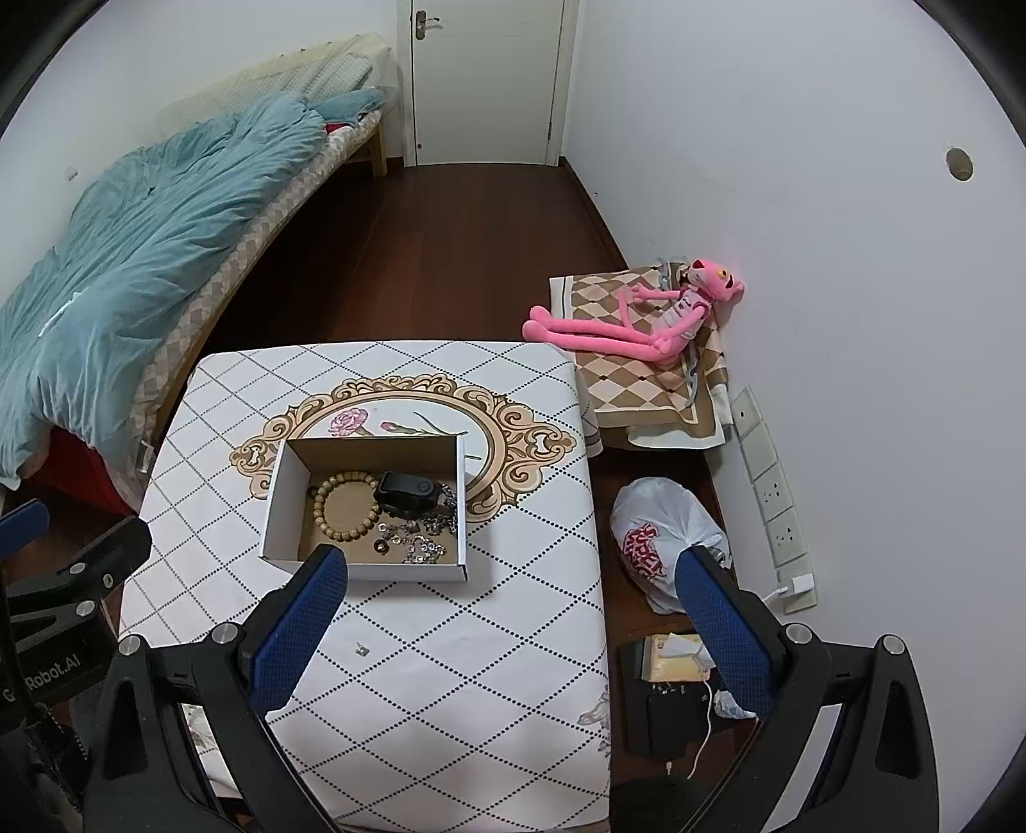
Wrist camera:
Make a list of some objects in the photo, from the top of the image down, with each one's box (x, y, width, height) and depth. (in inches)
1. pink panther plush toy: [522, 260, 222, 105]; 26.3 in
2. brown checkered cloth: [551, 266, 180, 183]; 30.4 in
3. white power socket: [730, 386, 32, 52]; 26.7 in
4. white power socket: [741, 422, 36, 60]; 25.2 in
5. white cardboard box: [260, 434, 207, 149]; 12.8 in
6. white power socket: [753, 462, 40, 60]; 23.3 in
7. wooden bead bracelet: [313, 471, 67, 70]; 14.9 in
8. black electronic device: [374, 471, 68, 49]; 13.3 in
9. white plastic bag: [610, 477, 121, 137]; 27.3 in
10. white power socket: [767, 507, 40, 60]; 21.5 in

